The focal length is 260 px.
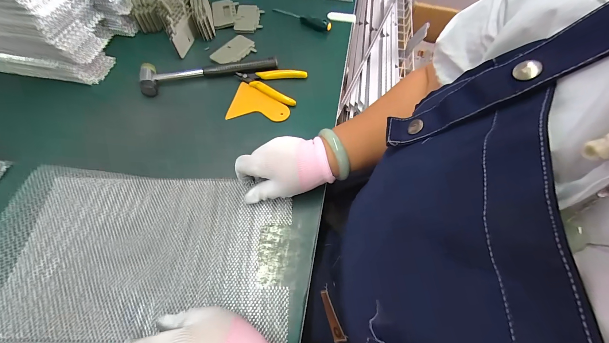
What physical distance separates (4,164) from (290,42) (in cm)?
51.3

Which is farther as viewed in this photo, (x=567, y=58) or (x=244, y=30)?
(x=244, y=30)

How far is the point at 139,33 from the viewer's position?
1.700 ft

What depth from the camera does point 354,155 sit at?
0.337m

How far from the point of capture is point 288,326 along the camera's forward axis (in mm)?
293

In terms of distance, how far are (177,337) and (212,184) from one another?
0.620ft

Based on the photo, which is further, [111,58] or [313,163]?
[111,58]

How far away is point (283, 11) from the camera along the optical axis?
1.833ft

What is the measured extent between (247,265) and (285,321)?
7.8 cm

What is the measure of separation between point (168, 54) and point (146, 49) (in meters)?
0.049

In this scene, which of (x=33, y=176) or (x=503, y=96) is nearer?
(x=503, y=96)

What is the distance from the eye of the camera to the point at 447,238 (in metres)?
0.161

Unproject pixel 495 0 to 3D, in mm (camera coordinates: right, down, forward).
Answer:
(154, -137, 211)

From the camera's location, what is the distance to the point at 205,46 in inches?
20.15

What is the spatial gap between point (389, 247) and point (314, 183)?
158 mm

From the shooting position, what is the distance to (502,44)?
7.55 inches

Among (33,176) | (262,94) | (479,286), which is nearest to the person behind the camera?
(479,286)

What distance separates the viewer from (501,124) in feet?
0.547

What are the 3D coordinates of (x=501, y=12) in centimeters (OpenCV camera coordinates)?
(15.1, -12.1, 20.0)

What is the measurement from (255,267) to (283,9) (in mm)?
526

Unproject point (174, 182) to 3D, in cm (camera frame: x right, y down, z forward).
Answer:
(-18.6, 1.5, 37.4)

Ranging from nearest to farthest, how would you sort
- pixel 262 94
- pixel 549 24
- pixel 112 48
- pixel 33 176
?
pixel 549 24 < pixel 33 176 < pixel 262 94 < pixel 112 48

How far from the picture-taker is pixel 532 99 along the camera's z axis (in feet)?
0.533
